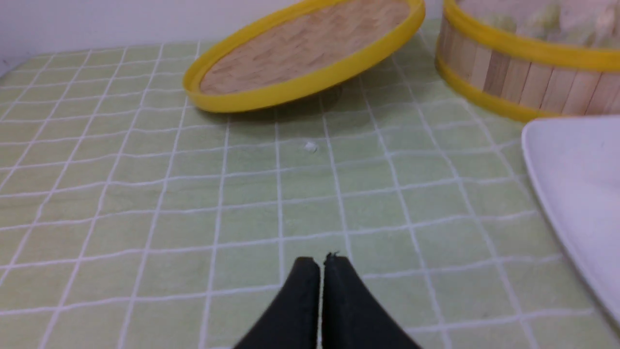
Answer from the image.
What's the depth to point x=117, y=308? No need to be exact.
approx. 27 centimetres

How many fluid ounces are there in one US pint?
There are 16 US fluid ounces in one US pint.

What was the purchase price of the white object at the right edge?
Cannot be determined from the photo.

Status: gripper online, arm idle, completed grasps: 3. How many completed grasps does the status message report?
3 grasps.

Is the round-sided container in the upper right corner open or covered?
The container is open.

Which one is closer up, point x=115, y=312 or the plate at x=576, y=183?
point x=115, y=312

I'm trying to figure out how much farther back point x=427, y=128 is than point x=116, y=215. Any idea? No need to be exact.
approx. 7 centimetres

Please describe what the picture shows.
The picture shows a greenish surface with a pale grid pattern, on which there are a tilted brown disc-like object with a yellow rim, part of a container with a yellow band, and part of a white object, with dark gripper tips at the bottom edge.

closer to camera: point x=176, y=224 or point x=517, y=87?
point x=176, y=224

